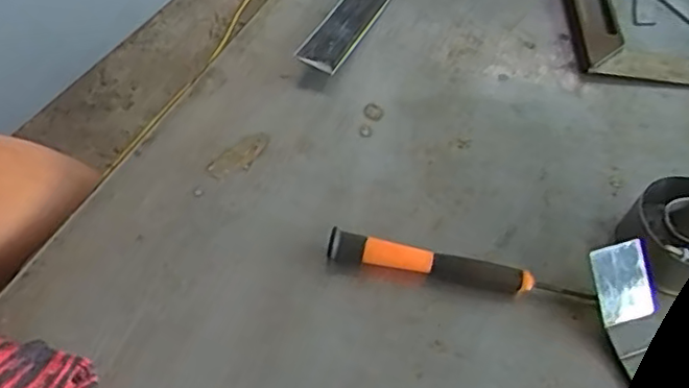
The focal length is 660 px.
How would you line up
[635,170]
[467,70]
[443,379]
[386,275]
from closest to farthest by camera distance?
[443,379] → [386,275] → [635,170] → [467,70]

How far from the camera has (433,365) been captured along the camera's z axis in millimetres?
288

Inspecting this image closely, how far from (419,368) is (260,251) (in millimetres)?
92

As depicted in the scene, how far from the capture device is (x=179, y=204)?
12.96 inches

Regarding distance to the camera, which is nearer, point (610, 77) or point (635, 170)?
point (635, 170)

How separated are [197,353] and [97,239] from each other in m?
0.079

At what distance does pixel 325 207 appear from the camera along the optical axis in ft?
1.106

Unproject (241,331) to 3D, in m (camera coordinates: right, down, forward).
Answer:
(-0.045, 0.060, 0.289)

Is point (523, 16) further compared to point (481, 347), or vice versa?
point (523, 16)

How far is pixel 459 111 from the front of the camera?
1.267 feet

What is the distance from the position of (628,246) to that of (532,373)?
7.4 centimetres

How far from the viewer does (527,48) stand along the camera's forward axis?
427 millimetres

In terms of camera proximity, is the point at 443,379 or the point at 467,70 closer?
the point at 443,379

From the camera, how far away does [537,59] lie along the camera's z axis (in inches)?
16.51

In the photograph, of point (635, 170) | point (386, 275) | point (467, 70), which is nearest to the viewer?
point (386, 275)

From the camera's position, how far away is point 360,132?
369mm

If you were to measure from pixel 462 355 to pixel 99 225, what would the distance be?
18.2cm

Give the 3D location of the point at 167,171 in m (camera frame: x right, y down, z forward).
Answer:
(-0.091, -0.012, 0.340)

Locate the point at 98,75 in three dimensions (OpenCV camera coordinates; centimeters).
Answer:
(-53.8, -25.9, 144.7)

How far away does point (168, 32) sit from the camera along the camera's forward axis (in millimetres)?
1543

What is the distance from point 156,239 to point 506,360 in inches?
6.76

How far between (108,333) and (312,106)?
0.550ft

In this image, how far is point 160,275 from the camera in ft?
0.993
